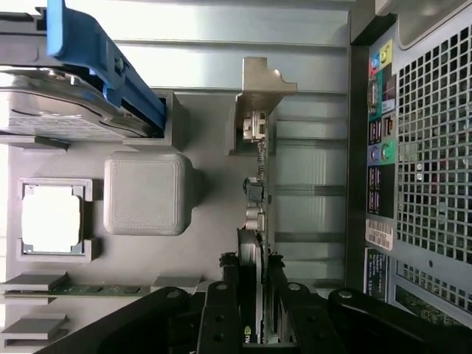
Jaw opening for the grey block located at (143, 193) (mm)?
around 30 millimeters
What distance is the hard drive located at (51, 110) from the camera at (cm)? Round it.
around 12 centimeters
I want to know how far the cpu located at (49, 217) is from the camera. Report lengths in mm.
around 217 millimeters
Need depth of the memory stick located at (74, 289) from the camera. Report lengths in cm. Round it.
around 22 centimeters
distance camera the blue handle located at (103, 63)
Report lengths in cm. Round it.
around 9 centimeters
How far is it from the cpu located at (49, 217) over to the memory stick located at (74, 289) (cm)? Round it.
around 6 centimeters
